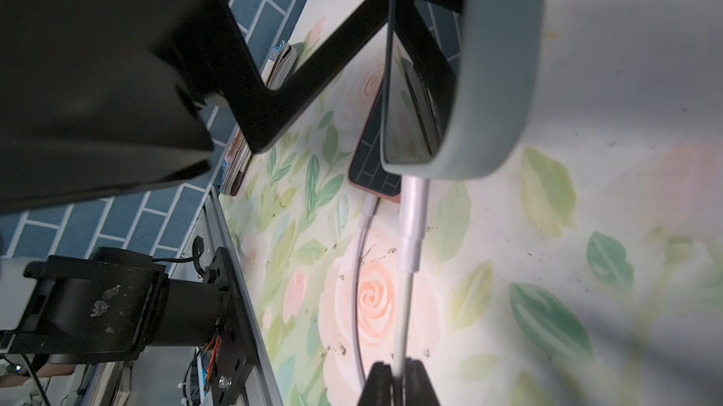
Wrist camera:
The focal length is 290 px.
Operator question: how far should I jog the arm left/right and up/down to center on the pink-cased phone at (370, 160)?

Left by 1.5 cm, up by 1.7 cm.

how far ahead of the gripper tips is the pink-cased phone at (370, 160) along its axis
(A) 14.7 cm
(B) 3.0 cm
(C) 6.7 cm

(A) 14.7 cm

